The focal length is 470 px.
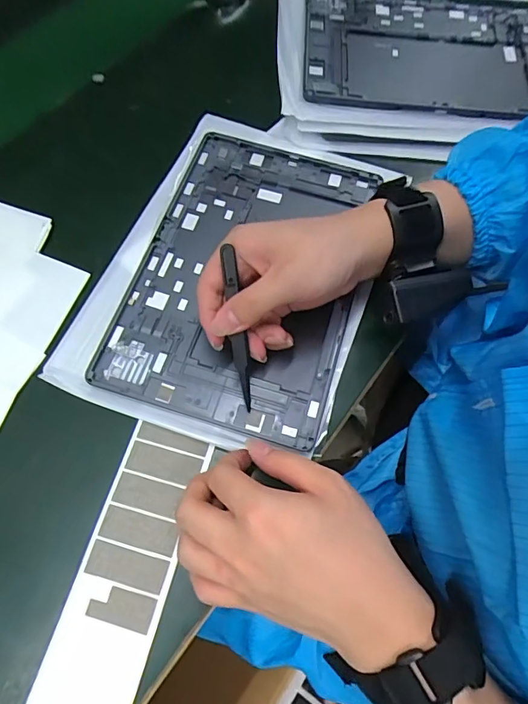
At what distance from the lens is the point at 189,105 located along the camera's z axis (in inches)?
18.16

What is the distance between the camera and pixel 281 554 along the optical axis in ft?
0.765

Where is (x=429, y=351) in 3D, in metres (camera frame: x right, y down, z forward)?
(0.169, 0.000, 0.477)

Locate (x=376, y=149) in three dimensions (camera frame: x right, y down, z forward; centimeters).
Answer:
(10.5, -18.8, 43.3)

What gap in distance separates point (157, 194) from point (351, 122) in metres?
0.191

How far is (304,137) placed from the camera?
436 mm

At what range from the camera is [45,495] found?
309 mm

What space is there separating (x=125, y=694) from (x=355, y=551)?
0.522ft

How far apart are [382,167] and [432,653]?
376 millimetres

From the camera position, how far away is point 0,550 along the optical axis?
11.67 inches

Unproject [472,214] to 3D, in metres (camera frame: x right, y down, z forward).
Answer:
(0.143, -0.094, 0.319)

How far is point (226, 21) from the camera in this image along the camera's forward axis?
518 millimetres

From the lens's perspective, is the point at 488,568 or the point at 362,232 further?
the point at 362,232

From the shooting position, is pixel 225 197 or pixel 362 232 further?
pixel 225 197

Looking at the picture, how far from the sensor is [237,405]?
12.99 inches

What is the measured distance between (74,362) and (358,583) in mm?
239

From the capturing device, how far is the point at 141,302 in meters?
0.361

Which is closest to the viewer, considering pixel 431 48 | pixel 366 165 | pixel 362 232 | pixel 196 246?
pixel 362 232

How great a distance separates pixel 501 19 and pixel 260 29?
0.824 ft

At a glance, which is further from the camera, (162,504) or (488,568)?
(162,504)

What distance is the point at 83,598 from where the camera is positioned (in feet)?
0.932

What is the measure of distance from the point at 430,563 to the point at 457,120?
1.254 feet

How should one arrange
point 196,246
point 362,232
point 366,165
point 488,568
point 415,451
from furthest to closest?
1. point 366,165
2. point 196,246
3. point 415,451
4. point 362,232
5. point 488,568
